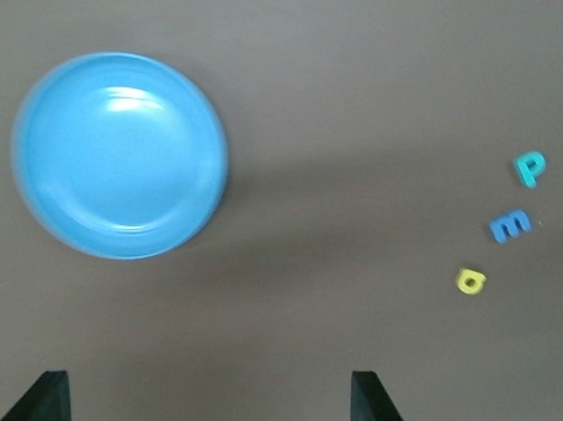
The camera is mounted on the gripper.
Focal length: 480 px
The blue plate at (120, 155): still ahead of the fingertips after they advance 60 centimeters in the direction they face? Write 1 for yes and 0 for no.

0

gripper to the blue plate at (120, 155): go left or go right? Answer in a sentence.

It's left for the blue plate at (120, 155).

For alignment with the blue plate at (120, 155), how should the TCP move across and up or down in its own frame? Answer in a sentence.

It's 11.0 centimeters left and 8.0 centimeters up in the gripper's frame.

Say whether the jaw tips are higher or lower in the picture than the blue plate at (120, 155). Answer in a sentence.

In the picture, the jaw tips appear lower than the blue plate at (120, 155).

